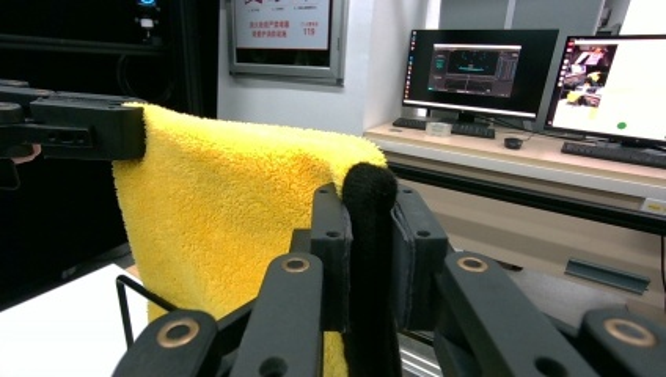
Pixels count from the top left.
Give a pixel on a yellow towel, and its distance along the optical axis in mm.
Answer:
236,212, 139 millimetres
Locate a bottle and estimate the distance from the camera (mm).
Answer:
no bottle in this image
How far does the camera sit from the point at 508,151 in mm?
Answer:
1203
Based on this photo, what's the distance between the point at 512,91 and the point at 500,292 in mm?
Answer:
1625
